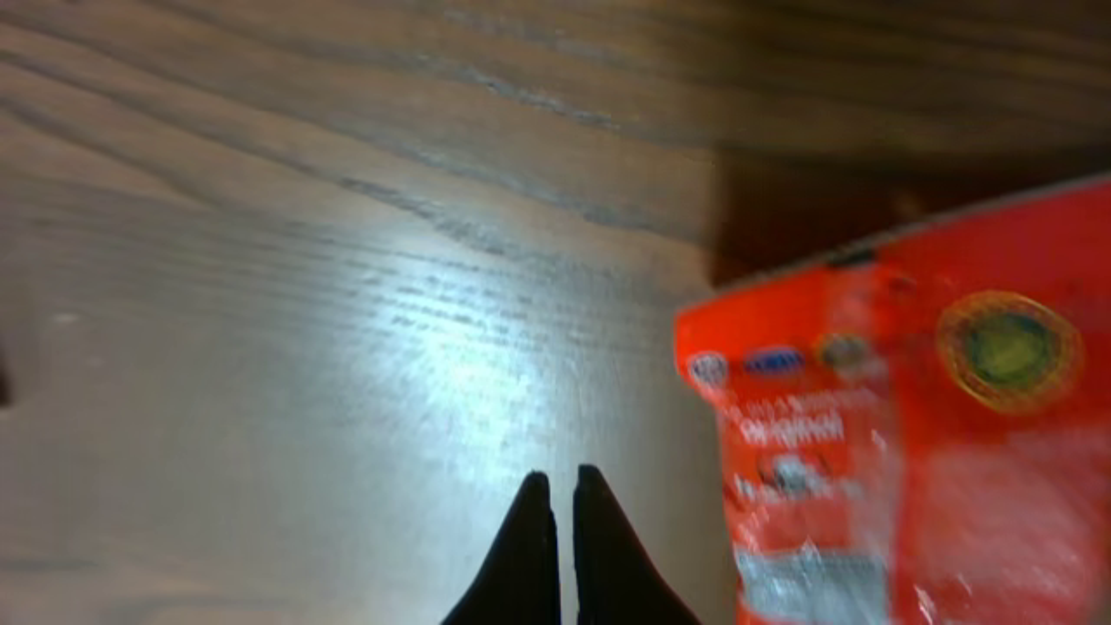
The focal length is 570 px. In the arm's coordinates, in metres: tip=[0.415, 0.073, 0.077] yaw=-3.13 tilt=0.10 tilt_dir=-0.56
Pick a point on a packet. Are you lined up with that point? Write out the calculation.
Packet: at (896, 370)
Going straight down, the gripper lands at: (577, 317)
Gap right in the picture ≈ 0.082 m
Gap up in the picture ≈ 0.001 m
Picture right, in the arm's axes = (cos(yaw), sin(yaw)) = (cos(-3.13), sin(-3.13)) = (-1.000, -0.012)
Picture up, in the arm's axes = (-sin(yaw), cos(yaw)) = (0.012, -1.000)
Move = gap right · picture right + gap up · picture up = 0.082 · (-1.000, -0.012) + 0.001 · (0.012, -1.000) = (-0.082, -0.002) m
Target = tip + move = (0.415, 0.073) + (-0.082, -0.002) = (0.333, 0.071) m
Length of the move = √((-0.082)² + (-0.002)²) = 0.082 m
Lined up (within 0.02 m)? 0.082 ≥ 0.02, so no
